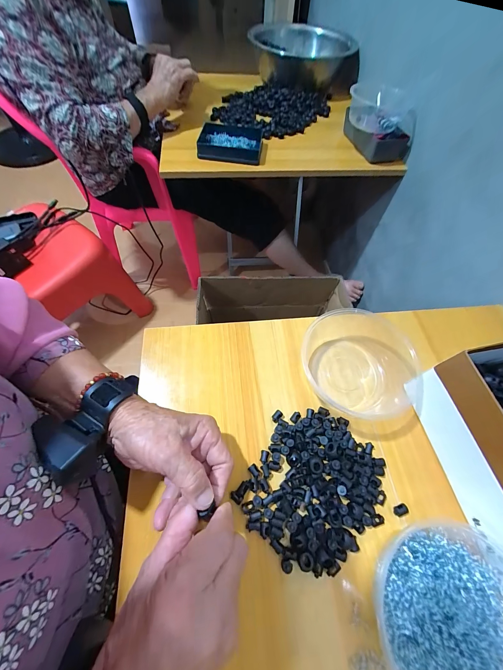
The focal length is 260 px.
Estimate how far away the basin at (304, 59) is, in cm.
80.3
